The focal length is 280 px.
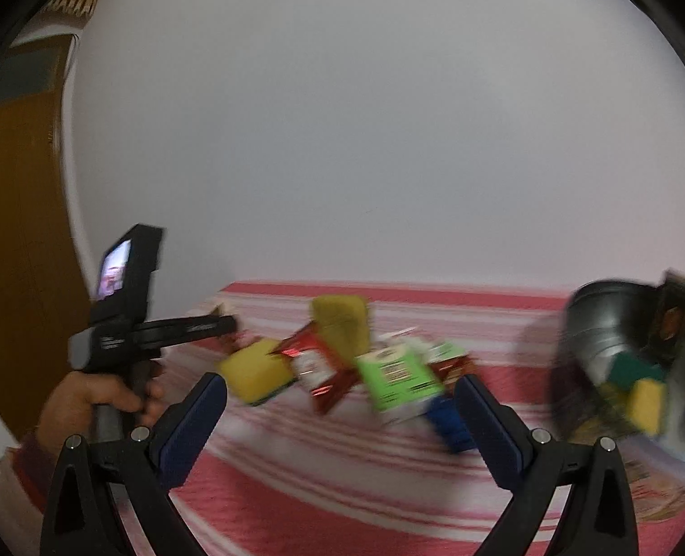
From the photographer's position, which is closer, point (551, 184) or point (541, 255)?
point (551, 184)

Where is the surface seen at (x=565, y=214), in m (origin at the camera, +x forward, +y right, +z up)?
(0.307, 0.331, 0.100)

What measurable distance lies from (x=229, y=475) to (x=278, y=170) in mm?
445

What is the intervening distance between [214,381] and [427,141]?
15.20 inches

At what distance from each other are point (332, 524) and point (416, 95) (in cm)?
46.8

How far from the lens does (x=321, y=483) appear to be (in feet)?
0.473

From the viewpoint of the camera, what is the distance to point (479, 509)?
0.104 m

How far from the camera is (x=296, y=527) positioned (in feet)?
0.366

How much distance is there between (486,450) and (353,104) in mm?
432

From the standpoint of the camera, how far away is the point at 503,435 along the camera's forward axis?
0.209ft

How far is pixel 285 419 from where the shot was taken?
0.204 m

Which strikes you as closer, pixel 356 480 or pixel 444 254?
pixel 356 480

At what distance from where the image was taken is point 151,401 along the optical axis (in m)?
0.156

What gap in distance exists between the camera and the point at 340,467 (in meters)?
0.155

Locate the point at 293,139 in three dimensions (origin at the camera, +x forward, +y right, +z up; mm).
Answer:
(415, -79, 232)

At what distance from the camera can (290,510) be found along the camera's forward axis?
0.406 feet

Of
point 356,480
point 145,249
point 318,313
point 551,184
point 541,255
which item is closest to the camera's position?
point 356,480

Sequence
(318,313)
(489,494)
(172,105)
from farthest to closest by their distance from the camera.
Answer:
1. (172,105)
2. (318,313)
3. (489,494)

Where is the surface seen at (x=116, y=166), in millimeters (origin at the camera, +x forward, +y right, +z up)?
(624, -728, 377)

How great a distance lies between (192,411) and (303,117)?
0.442m

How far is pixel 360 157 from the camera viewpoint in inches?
15.47

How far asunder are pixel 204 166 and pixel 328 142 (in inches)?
11.30

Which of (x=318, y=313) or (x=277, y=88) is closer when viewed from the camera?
(x=318, y=313)
